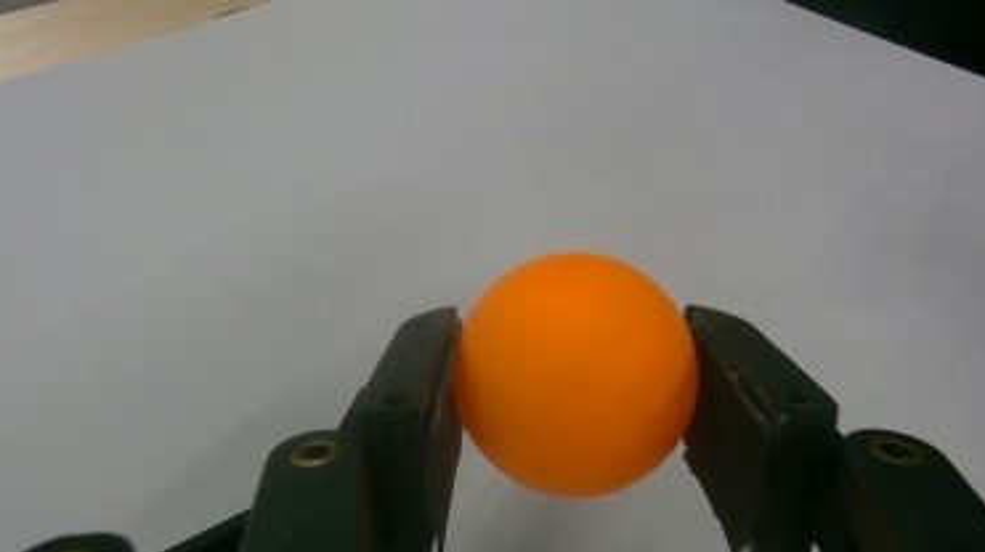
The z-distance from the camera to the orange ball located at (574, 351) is 0.07 m.
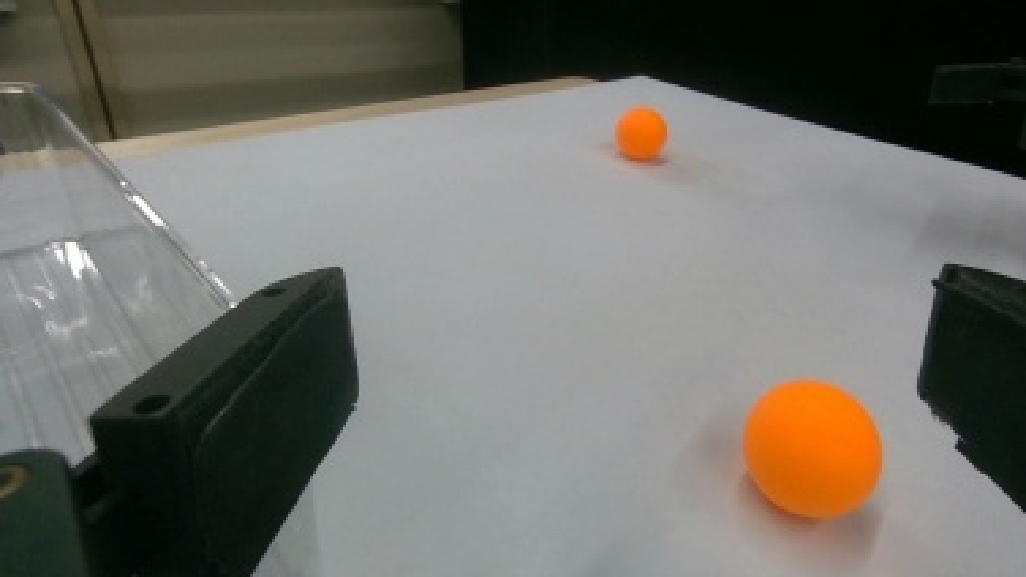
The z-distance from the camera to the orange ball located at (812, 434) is 0.17 m.
